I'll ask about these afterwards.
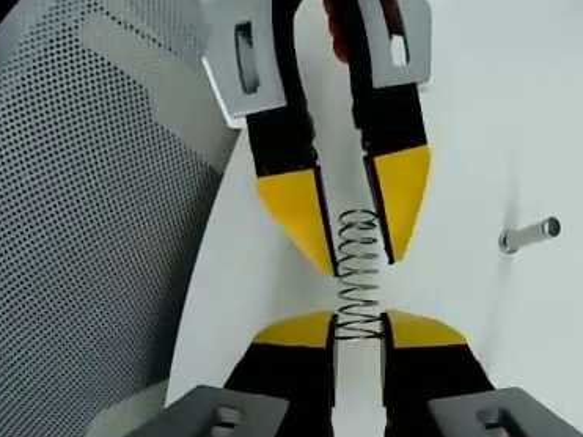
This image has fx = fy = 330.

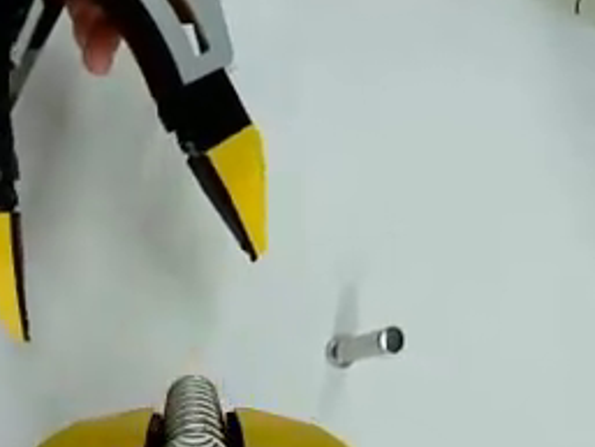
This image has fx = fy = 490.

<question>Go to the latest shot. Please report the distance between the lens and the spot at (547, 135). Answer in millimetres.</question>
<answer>About 350 mm from the camera.</answer>
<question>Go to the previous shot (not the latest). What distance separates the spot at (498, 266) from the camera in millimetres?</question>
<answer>It's 190 mm away.</answer>
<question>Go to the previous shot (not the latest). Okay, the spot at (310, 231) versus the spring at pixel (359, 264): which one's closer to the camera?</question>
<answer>It looks like the spot at (310, 231) is nearer.</answer>
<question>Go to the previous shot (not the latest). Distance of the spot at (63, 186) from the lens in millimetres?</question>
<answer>Estimated at 165 mm.</answer>
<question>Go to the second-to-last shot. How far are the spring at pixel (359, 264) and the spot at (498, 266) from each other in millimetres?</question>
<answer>It's about 95 mm.</answer>
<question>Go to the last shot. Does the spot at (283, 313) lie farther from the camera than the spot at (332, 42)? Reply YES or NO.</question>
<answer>NO</answer>
